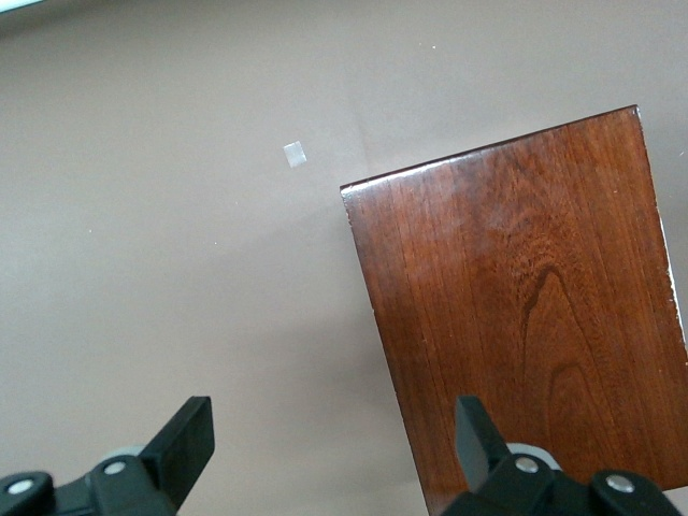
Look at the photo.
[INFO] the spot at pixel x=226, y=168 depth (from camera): 57.4 centimetres
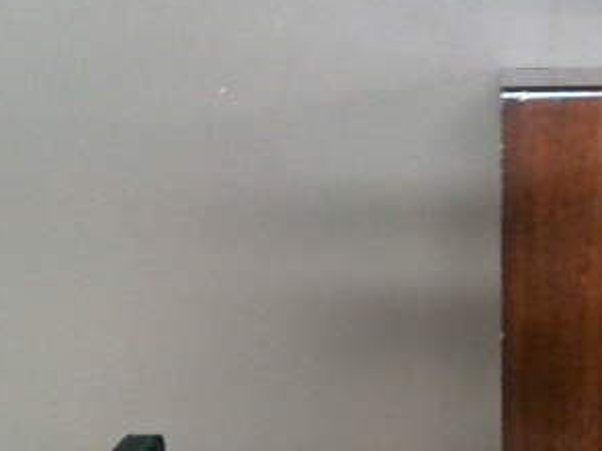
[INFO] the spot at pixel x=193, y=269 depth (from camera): 62.2 centimetres
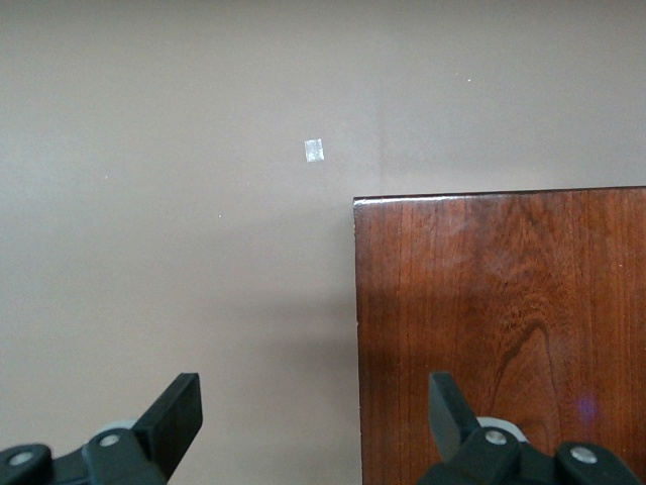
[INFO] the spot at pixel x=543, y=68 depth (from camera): 51.4 centimetres
